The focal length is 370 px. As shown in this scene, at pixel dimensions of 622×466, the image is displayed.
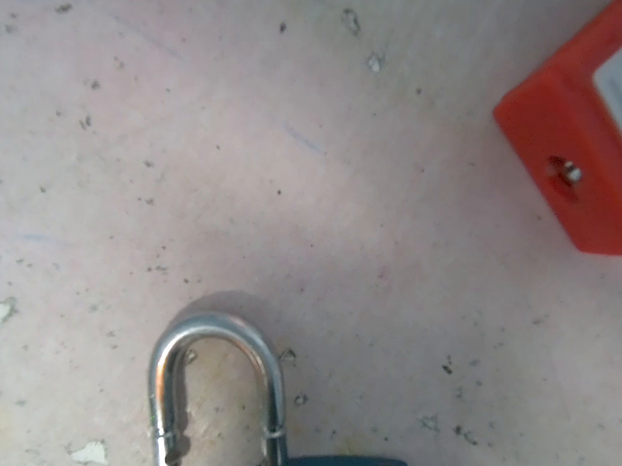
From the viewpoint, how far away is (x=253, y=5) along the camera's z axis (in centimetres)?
8.8

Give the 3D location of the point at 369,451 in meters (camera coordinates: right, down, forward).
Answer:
(0.015, 0.052, 0.088)

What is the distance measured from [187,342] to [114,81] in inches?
2.15

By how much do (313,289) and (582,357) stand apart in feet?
0.230

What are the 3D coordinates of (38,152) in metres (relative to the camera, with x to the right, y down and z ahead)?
(-0.058, -0.015, 0.088)

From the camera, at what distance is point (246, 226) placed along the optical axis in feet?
0.288

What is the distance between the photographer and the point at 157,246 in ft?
0.289

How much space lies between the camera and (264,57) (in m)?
0.088

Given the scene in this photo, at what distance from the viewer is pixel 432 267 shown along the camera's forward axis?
3.45 inches

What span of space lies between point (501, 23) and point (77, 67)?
9.0 centimetres

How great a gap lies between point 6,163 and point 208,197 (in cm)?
4.3

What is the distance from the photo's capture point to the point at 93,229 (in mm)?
88

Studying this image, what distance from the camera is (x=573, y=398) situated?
0.088 meters

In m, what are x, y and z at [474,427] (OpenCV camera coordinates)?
(0.042, 0.046, 0.088)

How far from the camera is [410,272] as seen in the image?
8.8 cm

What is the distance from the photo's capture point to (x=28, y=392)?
88 mm

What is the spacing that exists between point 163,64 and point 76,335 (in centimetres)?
6.0

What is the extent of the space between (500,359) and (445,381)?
1.5cm
